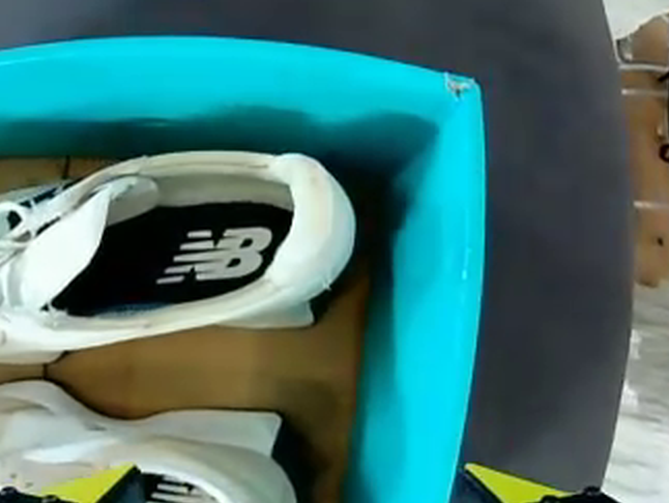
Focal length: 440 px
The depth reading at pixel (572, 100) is 32 cm.
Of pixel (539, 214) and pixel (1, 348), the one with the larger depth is pixel (539, 214).
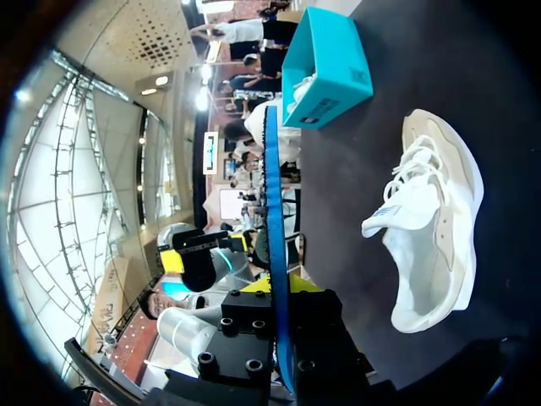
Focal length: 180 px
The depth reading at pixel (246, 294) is 8 cm.
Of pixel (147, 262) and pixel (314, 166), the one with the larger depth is pixel (147, 262).
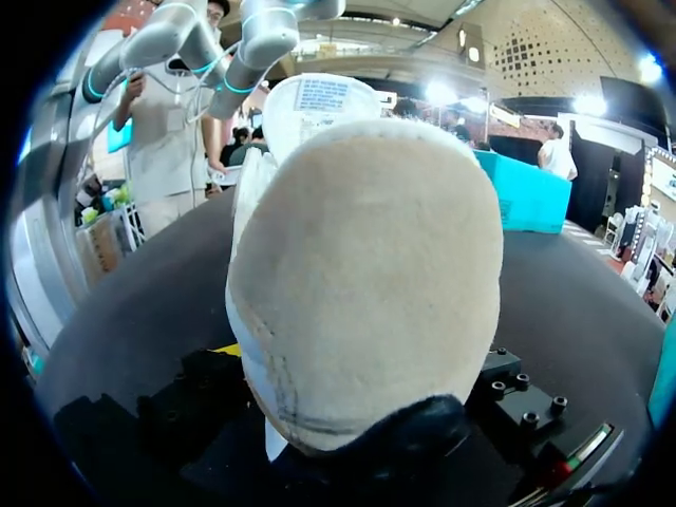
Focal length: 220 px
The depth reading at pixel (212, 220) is 38 cm.
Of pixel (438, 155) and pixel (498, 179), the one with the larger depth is pixel (498, 179).
